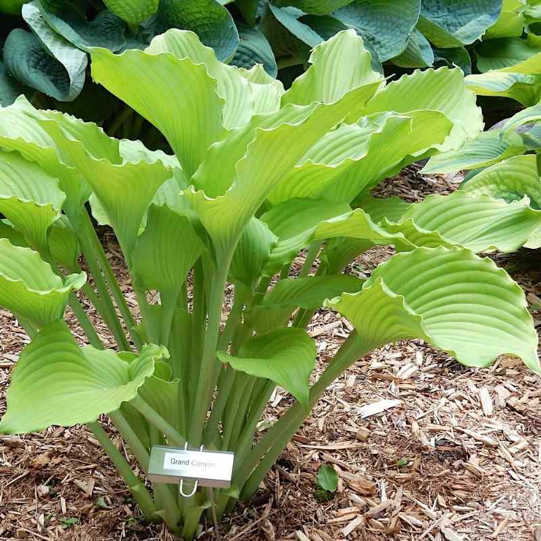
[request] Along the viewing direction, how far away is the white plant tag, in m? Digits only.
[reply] 1.108
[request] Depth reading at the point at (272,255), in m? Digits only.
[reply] 1.113
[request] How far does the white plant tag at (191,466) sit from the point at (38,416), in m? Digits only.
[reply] 0.197
